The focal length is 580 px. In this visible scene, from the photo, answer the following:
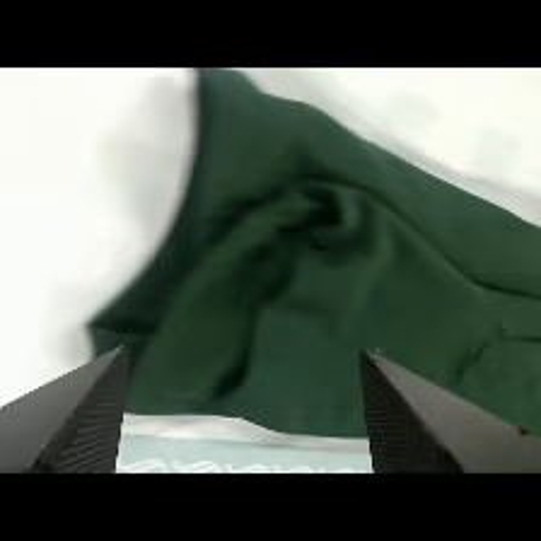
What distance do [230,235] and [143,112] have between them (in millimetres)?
78

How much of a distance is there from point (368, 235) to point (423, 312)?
75 mm

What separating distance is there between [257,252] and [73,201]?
0.336 feet

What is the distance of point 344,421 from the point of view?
377 millimetres

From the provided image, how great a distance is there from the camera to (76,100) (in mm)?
271

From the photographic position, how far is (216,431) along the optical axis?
0.34m

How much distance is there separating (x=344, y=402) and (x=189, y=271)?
0.455ft

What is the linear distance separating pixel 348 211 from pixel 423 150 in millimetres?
63

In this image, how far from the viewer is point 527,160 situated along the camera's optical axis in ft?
1.27

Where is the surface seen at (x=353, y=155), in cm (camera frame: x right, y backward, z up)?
(5.8, -33.1, 7.1)

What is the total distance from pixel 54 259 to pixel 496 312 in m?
0.30

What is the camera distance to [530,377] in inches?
17.25

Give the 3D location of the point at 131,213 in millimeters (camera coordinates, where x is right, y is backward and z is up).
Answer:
(-61, -294, 34)

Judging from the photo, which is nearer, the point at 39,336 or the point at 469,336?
the point at 39,336

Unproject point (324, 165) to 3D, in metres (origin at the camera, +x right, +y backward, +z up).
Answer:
(0.041, -0.327, 0.064)

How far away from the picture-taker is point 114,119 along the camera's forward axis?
0.28m

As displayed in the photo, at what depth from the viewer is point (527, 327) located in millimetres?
425

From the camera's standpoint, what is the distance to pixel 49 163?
27.3cm

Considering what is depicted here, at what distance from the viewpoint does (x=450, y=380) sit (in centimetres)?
40.7

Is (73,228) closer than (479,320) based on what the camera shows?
Yes
